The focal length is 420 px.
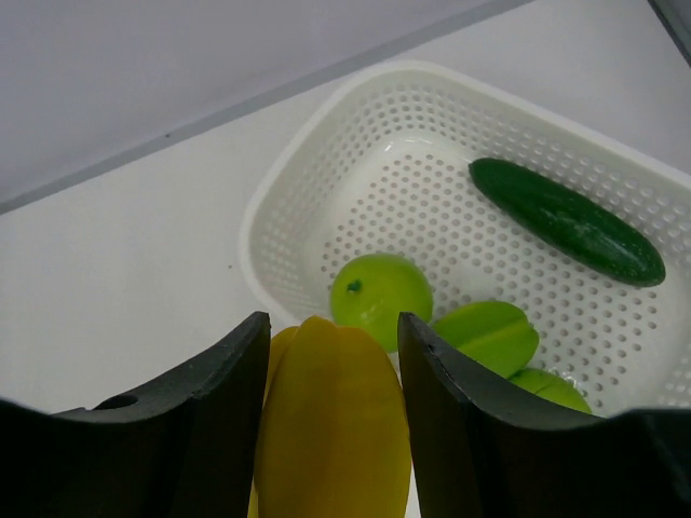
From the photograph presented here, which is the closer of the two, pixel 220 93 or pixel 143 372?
pixel 143 372

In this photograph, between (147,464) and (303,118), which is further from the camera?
(303,118)

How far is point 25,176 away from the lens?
1.795 ft

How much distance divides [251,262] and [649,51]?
0.413m

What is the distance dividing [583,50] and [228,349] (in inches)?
18.15

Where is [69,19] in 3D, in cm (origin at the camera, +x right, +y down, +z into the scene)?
(-24.5, -21.6, 37.2)

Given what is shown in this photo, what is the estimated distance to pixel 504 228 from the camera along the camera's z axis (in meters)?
0.376

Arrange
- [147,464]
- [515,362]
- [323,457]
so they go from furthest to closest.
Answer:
[515,362] → [323,457] → [147,464]

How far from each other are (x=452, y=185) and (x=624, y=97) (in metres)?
0.175

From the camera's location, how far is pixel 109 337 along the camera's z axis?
462 mm

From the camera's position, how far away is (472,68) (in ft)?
1.425

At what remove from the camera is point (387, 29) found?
18.20 inches

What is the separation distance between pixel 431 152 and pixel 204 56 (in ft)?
0.846

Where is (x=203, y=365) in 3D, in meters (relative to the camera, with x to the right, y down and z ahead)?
(-0.032, 0.023, 0.095)

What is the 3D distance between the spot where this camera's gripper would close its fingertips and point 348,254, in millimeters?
261

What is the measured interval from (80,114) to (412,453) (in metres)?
0.528

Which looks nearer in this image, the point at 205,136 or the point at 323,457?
the point at 323,457

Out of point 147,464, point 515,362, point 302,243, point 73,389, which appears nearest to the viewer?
point 147,464

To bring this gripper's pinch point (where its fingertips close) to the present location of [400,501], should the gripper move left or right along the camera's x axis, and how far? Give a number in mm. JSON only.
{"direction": "right", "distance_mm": 20}

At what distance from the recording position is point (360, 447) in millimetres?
117

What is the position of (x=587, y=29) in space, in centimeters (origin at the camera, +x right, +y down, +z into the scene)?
(23.9, -23.0, 41.3)

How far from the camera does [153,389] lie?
0.081m

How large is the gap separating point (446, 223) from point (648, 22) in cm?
27.4

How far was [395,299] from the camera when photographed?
313 mm

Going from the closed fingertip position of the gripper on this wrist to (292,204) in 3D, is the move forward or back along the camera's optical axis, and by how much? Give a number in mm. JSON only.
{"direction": "forward", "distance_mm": 233}

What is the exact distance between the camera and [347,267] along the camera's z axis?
1.093ft

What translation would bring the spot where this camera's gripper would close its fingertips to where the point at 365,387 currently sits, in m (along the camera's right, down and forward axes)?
(0.010, 0.017, -0.022)
